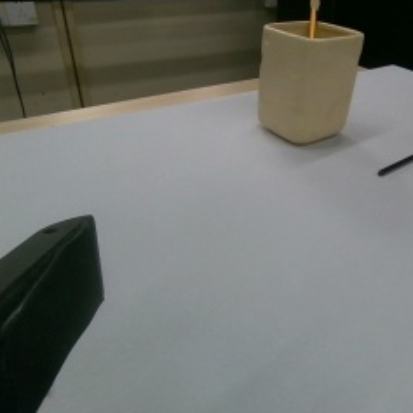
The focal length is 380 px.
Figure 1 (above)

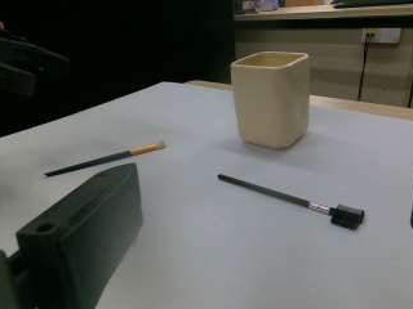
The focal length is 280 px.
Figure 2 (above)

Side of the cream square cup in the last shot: right.
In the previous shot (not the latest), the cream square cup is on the right.
